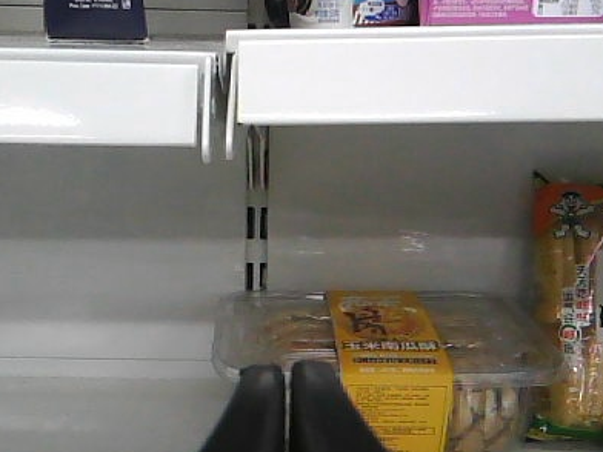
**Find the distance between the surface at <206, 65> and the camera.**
25.6 cm

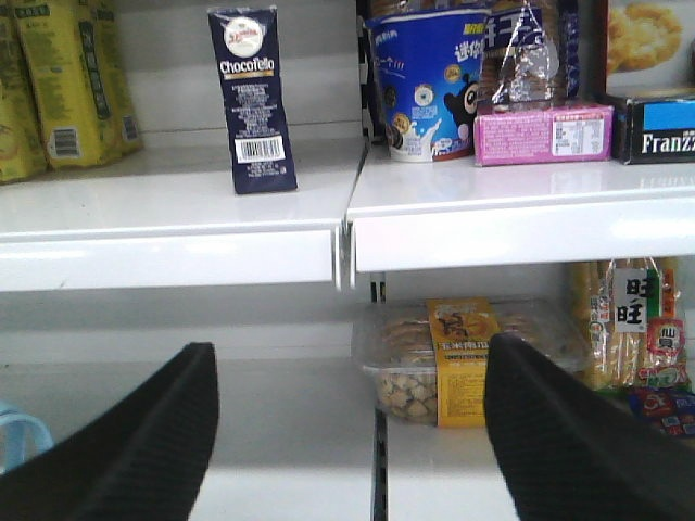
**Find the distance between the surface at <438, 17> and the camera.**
37.1 cm

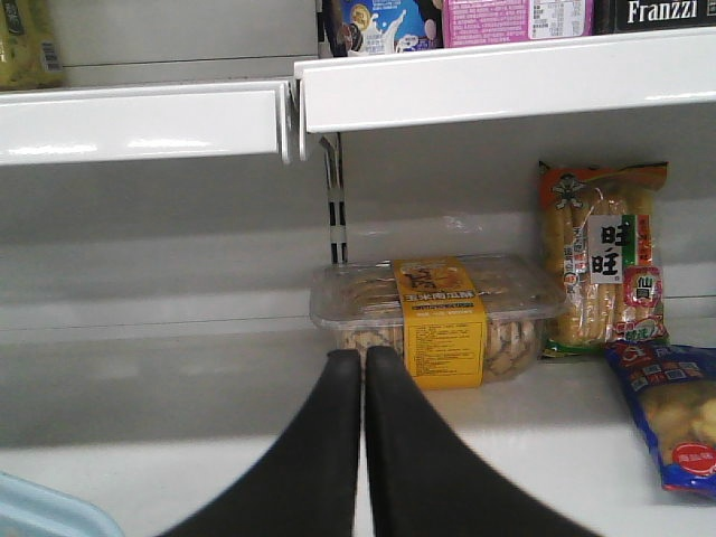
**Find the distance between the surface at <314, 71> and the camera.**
23.5 cm

